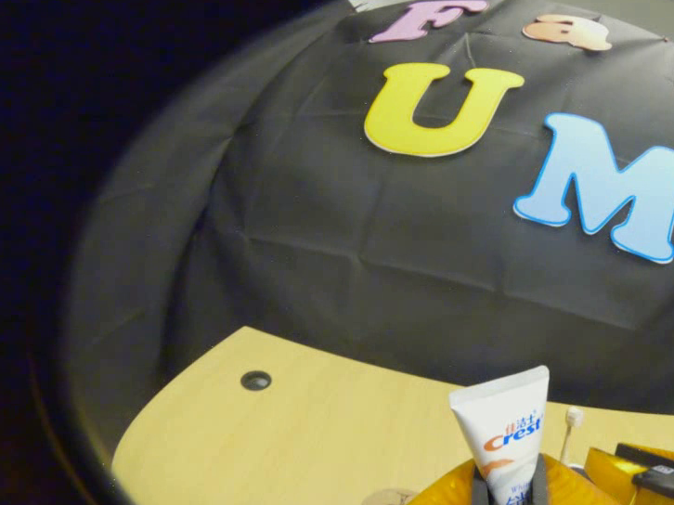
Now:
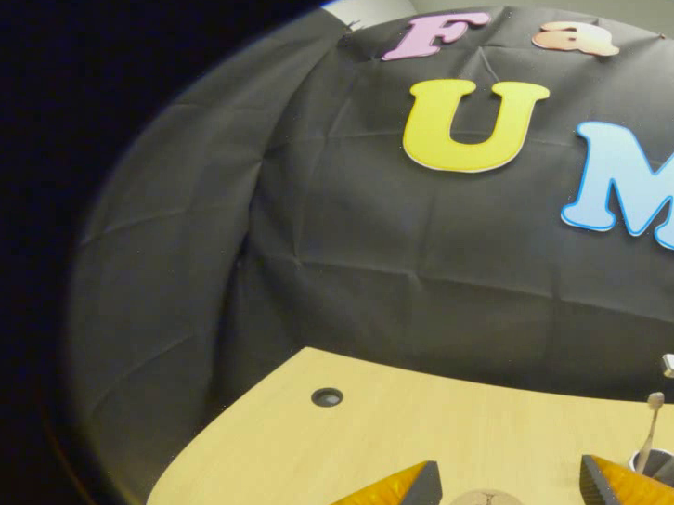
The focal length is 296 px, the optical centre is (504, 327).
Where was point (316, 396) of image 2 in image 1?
[245, 379]
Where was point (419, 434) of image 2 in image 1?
[342, 425]
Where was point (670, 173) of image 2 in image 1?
[637, 172]
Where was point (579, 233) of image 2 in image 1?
[531, 227]
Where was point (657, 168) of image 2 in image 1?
[624, 166]
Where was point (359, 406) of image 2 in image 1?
[286, 391]
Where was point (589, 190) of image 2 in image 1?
[547, 183]
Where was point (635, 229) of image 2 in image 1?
[590, 227]
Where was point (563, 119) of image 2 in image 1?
[533, 109]
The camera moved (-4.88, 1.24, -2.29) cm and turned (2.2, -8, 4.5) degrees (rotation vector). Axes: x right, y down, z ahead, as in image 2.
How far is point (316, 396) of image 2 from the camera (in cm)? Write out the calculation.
Same point in image 1: (245, 379)
Lens distortion: too large to triangulate
Estimated depth ~ 45.5 cm
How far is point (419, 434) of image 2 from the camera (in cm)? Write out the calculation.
Same point in image 1: (342, 425)
Lens distortion: too large to triangulate
Estimated depth ~ 43.1 cm
